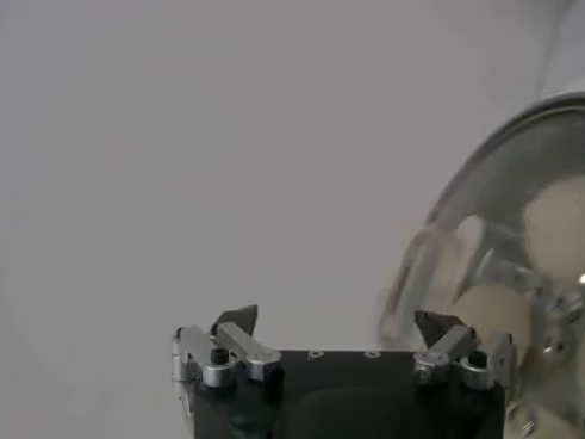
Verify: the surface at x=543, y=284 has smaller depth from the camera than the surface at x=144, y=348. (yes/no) yes
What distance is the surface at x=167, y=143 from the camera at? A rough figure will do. 60 cm
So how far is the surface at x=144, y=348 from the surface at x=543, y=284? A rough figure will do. 48 cm
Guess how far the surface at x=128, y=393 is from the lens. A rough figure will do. 53 cm
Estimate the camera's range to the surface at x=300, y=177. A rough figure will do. 63 cm
